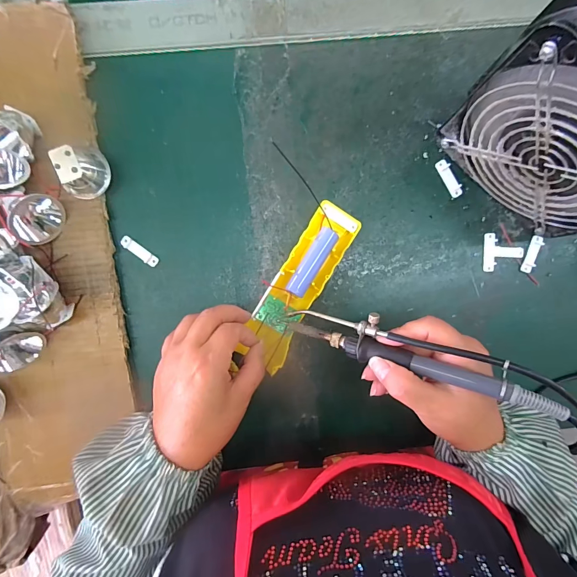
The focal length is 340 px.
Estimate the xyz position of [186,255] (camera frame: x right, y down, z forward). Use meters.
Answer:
(-0.095, -0.029, 0.336)

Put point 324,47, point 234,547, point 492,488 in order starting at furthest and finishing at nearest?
point 324,47 > point 492,488 > point 234,547

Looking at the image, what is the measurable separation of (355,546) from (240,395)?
0.129 meters

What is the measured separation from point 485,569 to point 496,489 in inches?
2.95

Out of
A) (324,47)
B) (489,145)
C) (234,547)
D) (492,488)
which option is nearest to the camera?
(234,547)

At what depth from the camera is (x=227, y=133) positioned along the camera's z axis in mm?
334

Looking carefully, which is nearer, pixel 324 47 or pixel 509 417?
pixel 509 417

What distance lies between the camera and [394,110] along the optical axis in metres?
0.331

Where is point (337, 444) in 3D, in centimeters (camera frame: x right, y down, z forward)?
(5.1, 16.1, 33.2)

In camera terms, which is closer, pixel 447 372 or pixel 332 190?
pixel 447 372

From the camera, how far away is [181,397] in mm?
245

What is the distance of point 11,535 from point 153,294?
0.903 feet

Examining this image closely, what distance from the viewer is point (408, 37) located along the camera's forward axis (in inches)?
12.92

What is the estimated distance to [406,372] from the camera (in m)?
0.231

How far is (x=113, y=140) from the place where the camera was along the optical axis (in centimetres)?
33.2

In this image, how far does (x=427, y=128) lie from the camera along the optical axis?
331mm

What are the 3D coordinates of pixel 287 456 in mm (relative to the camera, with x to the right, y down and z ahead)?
(-1, 172, 332)

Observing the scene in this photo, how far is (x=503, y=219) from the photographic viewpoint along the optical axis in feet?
1.090

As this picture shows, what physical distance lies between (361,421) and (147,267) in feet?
0.846

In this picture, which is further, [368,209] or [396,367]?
[368,209]

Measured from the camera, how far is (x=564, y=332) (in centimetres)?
33.7

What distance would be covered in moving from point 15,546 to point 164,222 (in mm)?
350

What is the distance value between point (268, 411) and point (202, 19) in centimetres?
36.2
